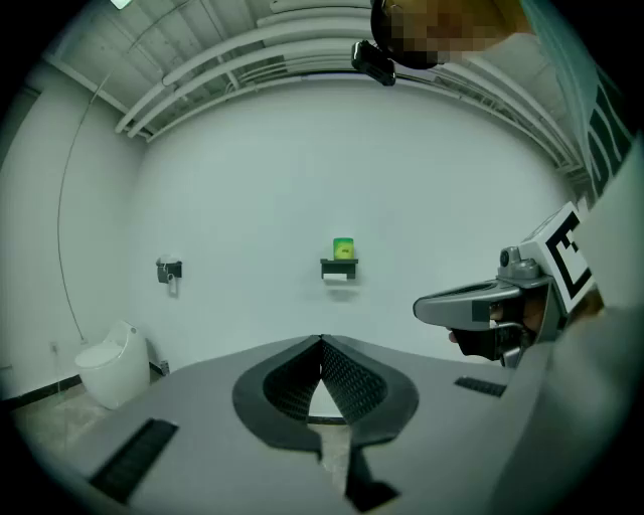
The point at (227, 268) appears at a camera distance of 81.1 cm.
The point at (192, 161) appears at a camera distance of 91.1 cm.
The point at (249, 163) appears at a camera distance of 84.9 cm.
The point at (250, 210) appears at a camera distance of 82.0 cm.
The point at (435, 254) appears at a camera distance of 70.5 cm.
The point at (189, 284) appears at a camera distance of 83.1 cm.
